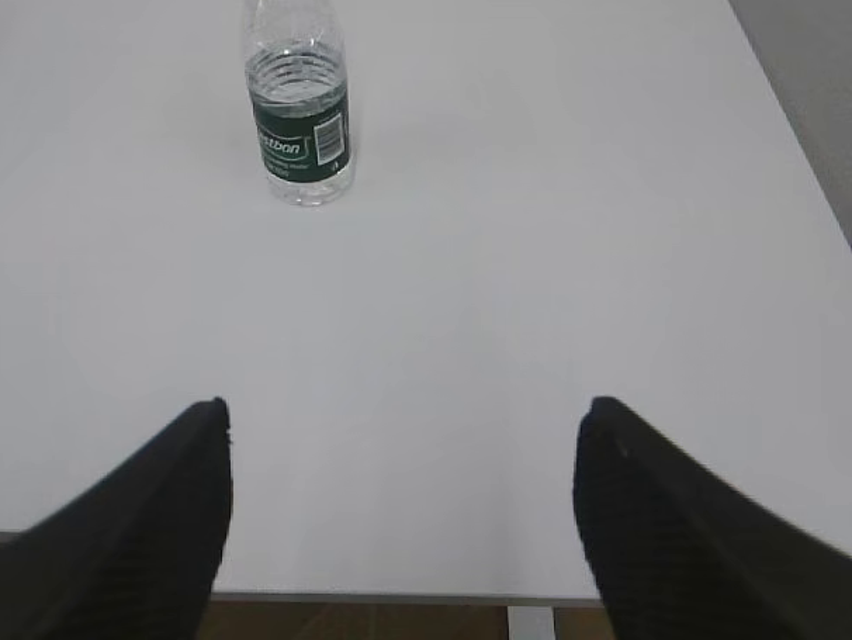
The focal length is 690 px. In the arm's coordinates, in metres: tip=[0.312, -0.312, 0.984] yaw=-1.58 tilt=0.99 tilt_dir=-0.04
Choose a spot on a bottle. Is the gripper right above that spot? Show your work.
Bottle: pixel (294, 55)
Going straight down, the gripper lands at: (367, 604)
Error right in the image ≈ -0.045 m
Error up in the image ≈ 0.265 m
Image right, in the arm's axes = (cos(yaw), sin(yaw)) = (cos(-1.58), sin(-1.58)) = (-0.009, -1.000)
Image up, in the arm's axes = (-sin(yaw), cos(yaw)) = (1.000, -0.009)
Move = error right × image right + error up × image up = -0.045 × (-0.009, -1.000) + 0.265 × (1.000, -0.009) = (0.265, 0.043) m
New position = tip + move = (0.312, -0.312) + (0.265, 0.043) = (0.577, -0.269) m
Distance to move = √(0.265² + 0.043²) = 0.268 m
Lined up (within 0.02 m)? 0.268 ≥ 0.02, so no
